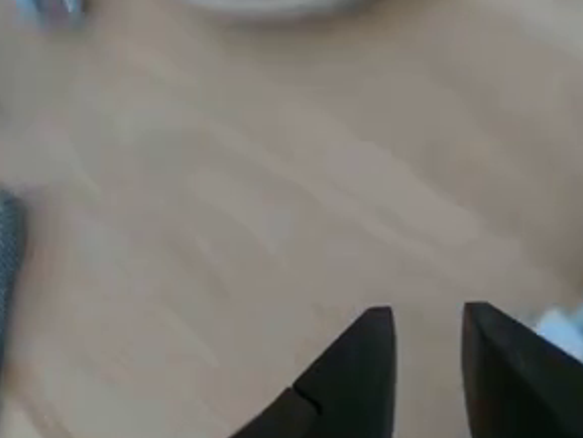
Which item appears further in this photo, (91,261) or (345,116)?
(91,261)

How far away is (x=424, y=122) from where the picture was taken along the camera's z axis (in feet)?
0.571

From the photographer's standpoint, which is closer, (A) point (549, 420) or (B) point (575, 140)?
(A) point (549, 420)

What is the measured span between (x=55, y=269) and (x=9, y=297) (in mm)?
23

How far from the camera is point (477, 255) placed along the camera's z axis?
16.5 centimetres

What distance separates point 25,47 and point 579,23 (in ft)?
0.647

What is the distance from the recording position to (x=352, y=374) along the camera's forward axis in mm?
76

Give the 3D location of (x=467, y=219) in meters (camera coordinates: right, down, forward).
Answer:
(0.046, 0.000, 0.167)

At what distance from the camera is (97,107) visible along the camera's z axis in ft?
0.769

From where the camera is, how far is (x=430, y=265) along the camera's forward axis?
0.172 meters

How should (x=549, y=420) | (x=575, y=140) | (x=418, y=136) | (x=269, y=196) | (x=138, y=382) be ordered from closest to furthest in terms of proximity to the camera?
1. (x=549, y=420)
2. (x=575, y=140)
3. (x=418, y=136)
4. (x=269, y=196)
5. (x=138, y=382)

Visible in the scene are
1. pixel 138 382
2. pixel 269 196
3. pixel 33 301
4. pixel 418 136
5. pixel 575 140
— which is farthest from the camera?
pixel 33 301

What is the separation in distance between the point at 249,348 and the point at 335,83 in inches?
3.26

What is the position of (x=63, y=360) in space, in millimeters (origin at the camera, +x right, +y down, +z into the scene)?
(-79, 50, 238)

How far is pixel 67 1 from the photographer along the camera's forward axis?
229 mm

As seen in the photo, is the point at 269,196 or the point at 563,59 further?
the point at 269,196

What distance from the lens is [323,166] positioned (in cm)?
18.9

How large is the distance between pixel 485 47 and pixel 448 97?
0.016 metres

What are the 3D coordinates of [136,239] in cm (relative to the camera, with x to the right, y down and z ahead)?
(-5.1, 0.7, 22.3)

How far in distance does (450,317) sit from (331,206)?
0.046m

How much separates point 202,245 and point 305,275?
3.8 centimetres

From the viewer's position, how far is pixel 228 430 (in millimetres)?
203

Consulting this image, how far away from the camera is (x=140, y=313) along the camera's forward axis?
0.726ft
